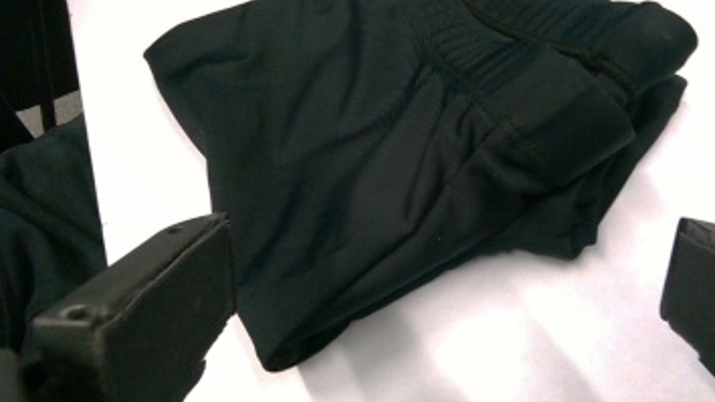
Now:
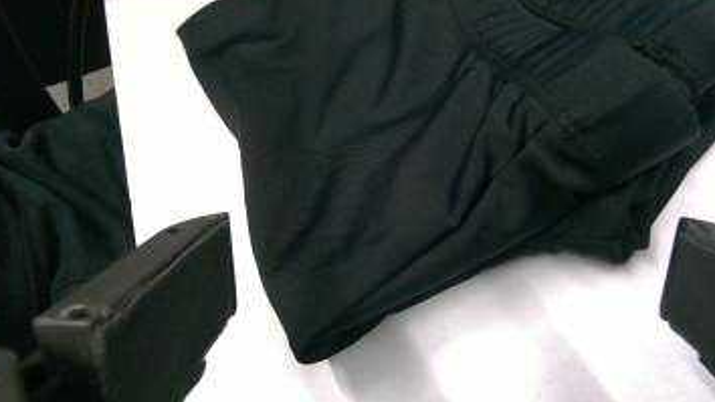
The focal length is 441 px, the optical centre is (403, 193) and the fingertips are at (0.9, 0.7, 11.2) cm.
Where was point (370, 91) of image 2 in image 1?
[332, 106]
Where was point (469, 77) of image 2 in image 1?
[424, 89]
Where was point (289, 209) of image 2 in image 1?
[255, 223]
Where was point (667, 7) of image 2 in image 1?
[603, 17]
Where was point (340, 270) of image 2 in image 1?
[303, 280]
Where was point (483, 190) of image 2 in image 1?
[436, 197]
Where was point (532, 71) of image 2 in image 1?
[479, 82]
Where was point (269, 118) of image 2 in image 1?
[236, 136]
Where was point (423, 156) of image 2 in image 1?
[380, 167]
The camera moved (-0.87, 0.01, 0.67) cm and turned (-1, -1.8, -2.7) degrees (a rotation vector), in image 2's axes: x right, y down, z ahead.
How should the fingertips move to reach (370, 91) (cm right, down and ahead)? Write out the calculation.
Match in image 1: (332, 106)
Lens distortion: small
Corrected for the turn = (332, 106) rotated by (1, 1.8, 2.7) degrees = (350, 95)
Shift in x = 350 - 370 = -20 px
Pixels from centre = 350 - 403 = -53 px
Depth = (focal length · move right - pixels from centre · move ahead) / shift = (441 · (-0.87) - (-53) · 0.67) / (-20) = (-383.67 - (-35.51)) / (-20) = -348.16 / (-20) = 17.4 cm
Right of the camera = (x - centre x) · depth / focal length = (370 - 403) · 17.4 / 441 = -1.3 cm
Down from the camera = (y - centre y) · depth / focal length = (91 - 193) · 17.4 / 441 = -4.0 cm
From the fingertips = (right, down, depth) - fingertips = (-1.3, -4.0, 17.4) - (0.9, 0.7, 11.2) = (-2.2, -4.7, 6.2) cm
Would closing now pinch that exact spot? no
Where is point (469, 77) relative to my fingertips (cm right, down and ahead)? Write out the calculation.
Match in image 1: (424, 89)
Lens distortion: small
Corrected for the turn = (424, 89) rotated by (1, 1.8, 2.7) degrees = (443, 82)
Shift in x = 443 - 469 = -26 px
Pixels from centre = 443 - 403 = 40 px
Depth = (focal length · move right - pixels from centre · move ahead) / shift = (441 · (-0.87) - 40 · 0.67) / (-26) = (-383.67 - 26.8) / (-26) = -410.47 / (-26) = 15.8 cm
Right of the camera = (x - centre x) · depth / focal length = (469 - 403) · 15.8 / 441 = 2.4 cm
Down from the camera = (y - centre y) · depth / focal length = (77 - 193) · 15.8 / 441 = -4.2 cm
From the fingertips = (right, down, depth) - fingertips = (2.4, -4.2, 15.8) - (0.9, 0.7, 11.2) = (1.5, -4.9, 4.6) cm
Would closing now pinch that exact spot? no
